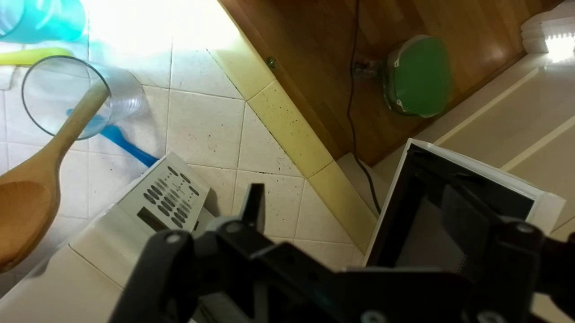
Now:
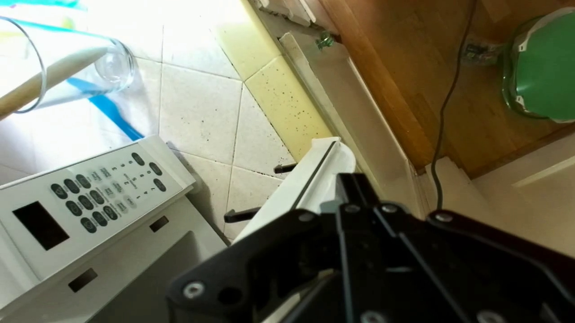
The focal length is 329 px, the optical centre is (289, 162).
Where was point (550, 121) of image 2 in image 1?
[419, 117]
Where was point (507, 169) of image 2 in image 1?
[394, 156]
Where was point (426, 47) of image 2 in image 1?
[324, 64]
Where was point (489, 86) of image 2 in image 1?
[373, 94]
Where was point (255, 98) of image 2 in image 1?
[256, 113]
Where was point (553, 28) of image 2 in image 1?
[414, 50]
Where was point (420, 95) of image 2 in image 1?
[324, 103]
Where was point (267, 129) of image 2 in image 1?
[267, 136]
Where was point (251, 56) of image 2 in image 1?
[253, 80]
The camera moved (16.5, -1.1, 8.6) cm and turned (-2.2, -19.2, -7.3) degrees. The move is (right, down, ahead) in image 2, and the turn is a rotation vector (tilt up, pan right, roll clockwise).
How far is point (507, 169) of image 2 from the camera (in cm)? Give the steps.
Same point in image 1: (394, 156)
Lens distortion: small
With the camera's turn undone = (394, 156) rotated by (2.2, 19.2, 7.3) degrees = (537, 165)
Parallax in x = 537 - 507 = 30 px
Pixels from centre = 537 - 289 = 248 px
Depth = (focal length * move right - pixels from centre * move ahead) / parallax = (329 * 16.5 - 248 * 8.6) / 30 = (5428.5 - 2132.8) / 30 = 3295.7 / 30 = 109.9 cm
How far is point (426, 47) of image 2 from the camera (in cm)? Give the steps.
Same point in image 1: (324, 64)
Lens distortion: small
With the camera's turn undone = (324, 64) rotated by (2.2, 19.2, 7.3) degrees = (461, 52)
Parallax in x = 461 - 426 = 35 px
Pixels from centre = 461 - 289 = 172 px
Depth = (focal length * move right - pixels from centre * move ahead) / parallax = (329 * 16.5 - 172 * 8.6) / 35 = (5428.5 - 1479.2) / 35 = 3949.3 / 35 = 112.8 cm
